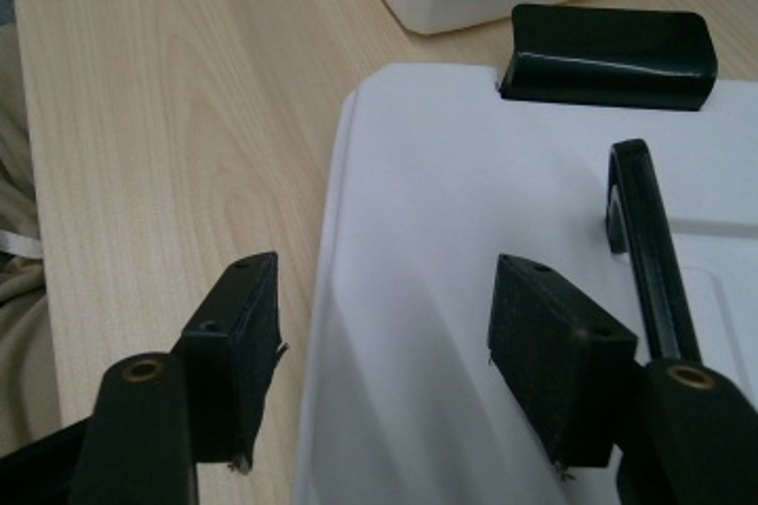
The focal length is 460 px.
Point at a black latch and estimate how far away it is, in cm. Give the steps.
Pixel: (609, 55)
Edge pixels: (514, 52), (716, 63)
Apparent size = √((716 - 514)² + (63 - 52)²) = 202 px
Physical size ≈ 6.6 cm
Distance from the camera = focal length · physical size / apparent size = 460 · 6.6 / 202 = 15.0 cm
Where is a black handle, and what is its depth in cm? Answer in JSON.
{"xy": [645, 238], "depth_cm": 8.3}
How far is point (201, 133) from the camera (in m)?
0.188
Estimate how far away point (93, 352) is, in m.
0.151
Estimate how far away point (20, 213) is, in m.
0.286
